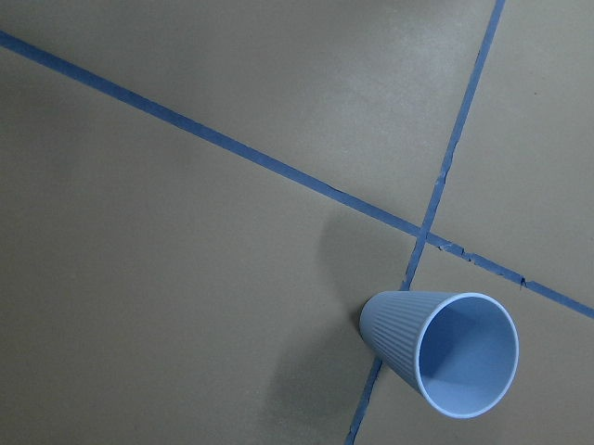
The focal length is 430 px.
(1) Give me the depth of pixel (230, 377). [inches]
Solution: 13.5 in.
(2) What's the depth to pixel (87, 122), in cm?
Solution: 31.2 cm.
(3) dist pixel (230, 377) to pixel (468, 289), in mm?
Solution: 235 mm.
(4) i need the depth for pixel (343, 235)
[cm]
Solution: 37.4 cm.
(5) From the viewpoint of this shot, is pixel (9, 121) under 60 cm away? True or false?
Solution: True.
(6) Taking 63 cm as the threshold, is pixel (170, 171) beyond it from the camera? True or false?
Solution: False.
